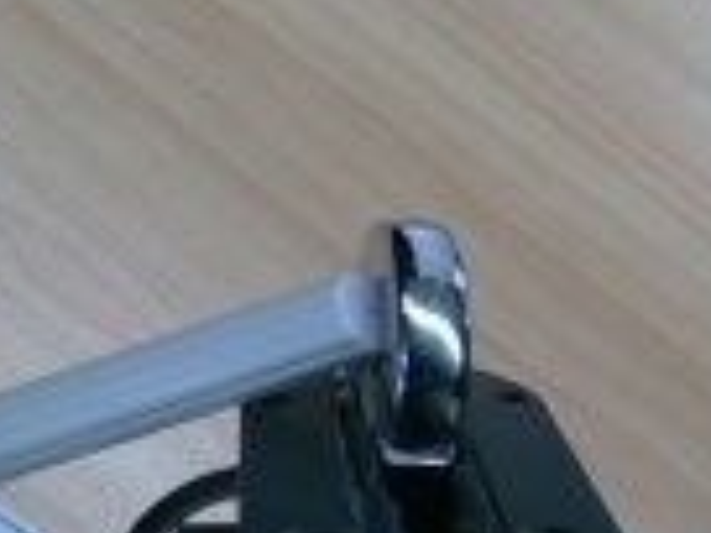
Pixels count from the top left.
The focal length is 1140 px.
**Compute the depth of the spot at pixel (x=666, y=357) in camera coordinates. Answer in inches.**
11in

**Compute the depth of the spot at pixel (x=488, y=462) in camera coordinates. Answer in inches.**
4in

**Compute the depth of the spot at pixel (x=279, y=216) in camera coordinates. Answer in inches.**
11in

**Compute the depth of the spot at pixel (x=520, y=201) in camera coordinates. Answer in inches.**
11in

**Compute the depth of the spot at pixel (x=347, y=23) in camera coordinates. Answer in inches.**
12in

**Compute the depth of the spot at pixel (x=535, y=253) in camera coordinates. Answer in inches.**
11in

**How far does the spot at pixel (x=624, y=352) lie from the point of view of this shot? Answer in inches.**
11in

